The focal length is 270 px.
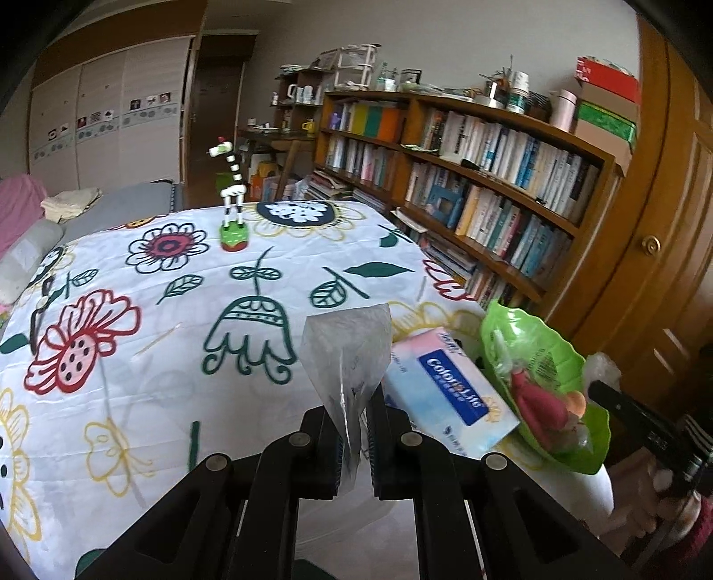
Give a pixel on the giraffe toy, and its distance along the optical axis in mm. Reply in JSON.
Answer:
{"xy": [231, 196], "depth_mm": 331}

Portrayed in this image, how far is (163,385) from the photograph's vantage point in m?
0.199

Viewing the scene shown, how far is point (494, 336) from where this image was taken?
1.018 ft

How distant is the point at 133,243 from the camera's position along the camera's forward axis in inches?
13.25

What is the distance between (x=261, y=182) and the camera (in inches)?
90.48

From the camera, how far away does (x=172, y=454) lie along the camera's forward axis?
16.0cm

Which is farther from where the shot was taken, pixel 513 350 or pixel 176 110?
pixel 176 110

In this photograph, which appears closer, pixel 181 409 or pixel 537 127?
pixel 181 409

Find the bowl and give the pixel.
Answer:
[534, 353]

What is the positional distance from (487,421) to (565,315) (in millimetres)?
948

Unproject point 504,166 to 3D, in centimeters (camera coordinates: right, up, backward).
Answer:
(50.5, 51.2, -75.5)

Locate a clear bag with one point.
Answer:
(346, 353)

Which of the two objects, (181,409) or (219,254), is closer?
(181,409)

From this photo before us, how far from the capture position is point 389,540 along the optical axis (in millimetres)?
152

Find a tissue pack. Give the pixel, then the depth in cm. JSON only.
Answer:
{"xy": [449, 392], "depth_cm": 20.3}

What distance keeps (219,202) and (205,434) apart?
2.695 metres

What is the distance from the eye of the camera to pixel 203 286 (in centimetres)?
30.1

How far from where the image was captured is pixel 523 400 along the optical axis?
0.221 metres

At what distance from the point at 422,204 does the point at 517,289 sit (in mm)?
547

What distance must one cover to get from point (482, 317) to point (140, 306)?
45.5cm

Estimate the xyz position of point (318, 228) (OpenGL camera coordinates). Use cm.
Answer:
(-7.0, 15.1, -46.4)

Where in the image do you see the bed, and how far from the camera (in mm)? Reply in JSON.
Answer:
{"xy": [134, 357], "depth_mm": 208}
